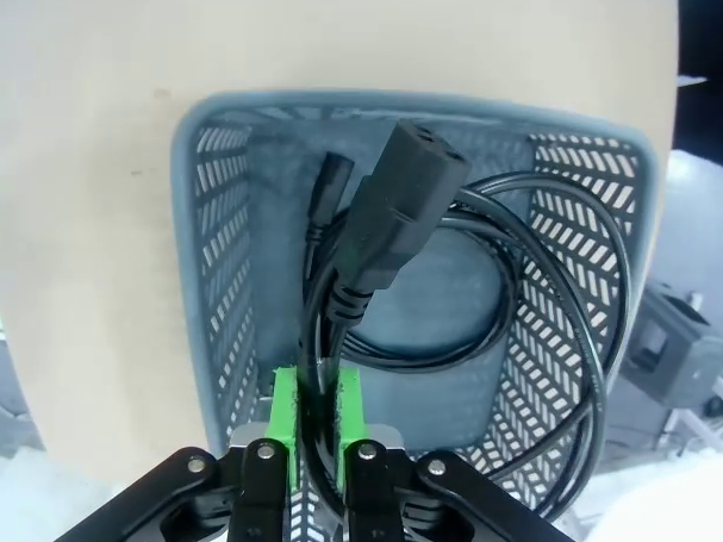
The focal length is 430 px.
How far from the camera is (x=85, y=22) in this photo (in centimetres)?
22.9

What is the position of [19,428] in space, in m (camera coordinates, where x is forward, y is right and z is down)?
(1.422, -1.540, 0.696)

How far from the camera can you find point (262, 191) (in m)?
0.28

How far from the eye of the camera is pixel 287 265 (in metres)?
0.30

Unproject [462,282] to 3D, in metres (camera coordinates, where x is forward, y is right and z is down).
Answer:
(0.319, 0.076, 0.009)

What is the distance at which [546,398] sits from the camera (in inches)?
10.87

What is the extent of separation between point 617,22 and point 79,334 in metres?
0.51

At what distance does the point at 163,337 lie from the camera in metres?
0.32

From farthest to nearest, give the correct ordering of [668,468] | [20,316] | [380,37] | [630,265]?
[668,468], [20,316], [380,37], [630,265]

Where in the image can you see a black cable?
(336, 306)

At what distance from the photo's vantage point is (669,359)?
1.05 metres

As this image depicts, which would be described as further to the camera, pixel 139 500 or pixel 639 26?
pixel 639 26

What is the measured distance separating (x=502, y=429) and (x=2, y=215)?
18.11 inches

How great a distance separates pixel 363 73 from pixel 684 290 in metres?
1.64

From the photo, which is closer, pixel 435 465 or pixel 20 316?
pixel 435 465

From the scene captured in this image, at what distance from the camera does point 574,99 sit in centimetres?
28.1

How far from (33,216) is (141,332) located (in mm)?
132

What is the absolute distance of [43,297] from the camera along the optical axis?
0.29m
